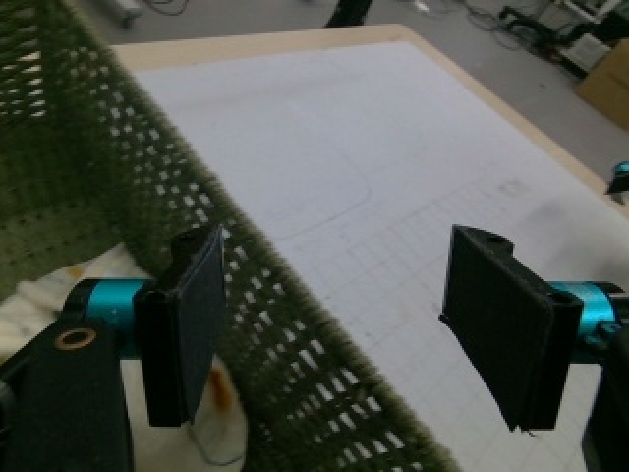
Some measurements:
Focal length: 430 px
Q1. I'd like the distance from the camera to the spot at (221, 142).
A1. About 0.381 meters.

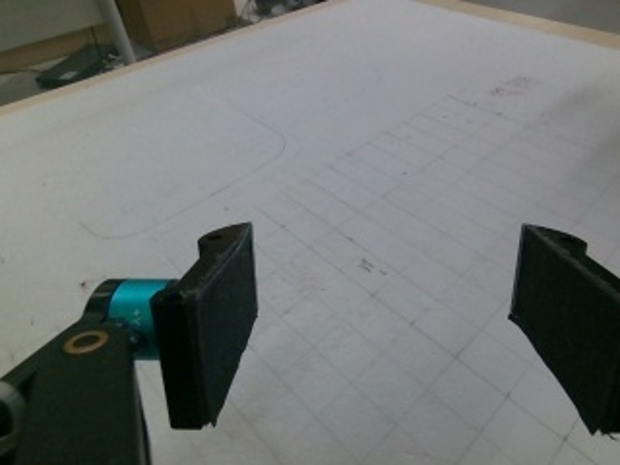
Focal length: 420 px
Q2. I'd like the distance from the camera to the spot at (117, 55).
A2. About 2.155 meters.

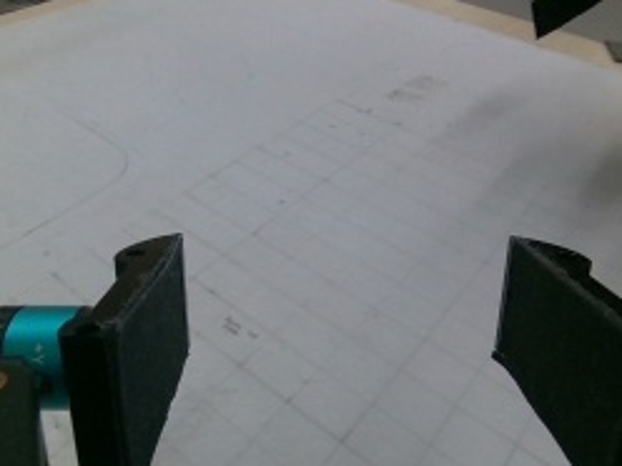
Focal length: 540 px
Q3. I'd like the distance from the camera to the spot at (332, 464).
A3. About 0.179 meters.

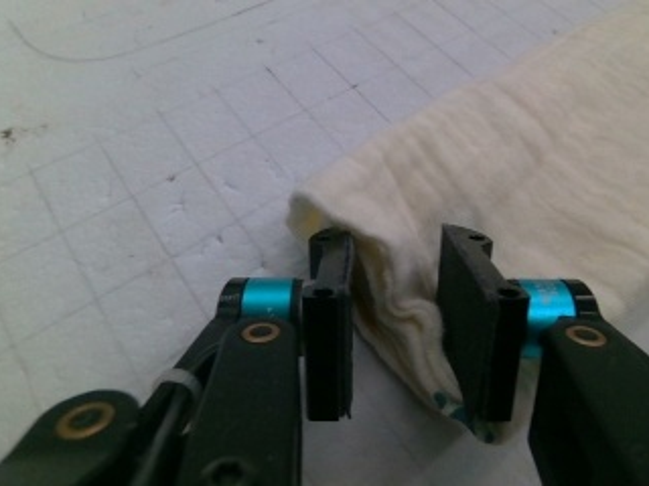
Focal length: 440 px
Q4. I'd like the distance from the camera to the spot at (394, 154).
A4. About 0.110 meters.

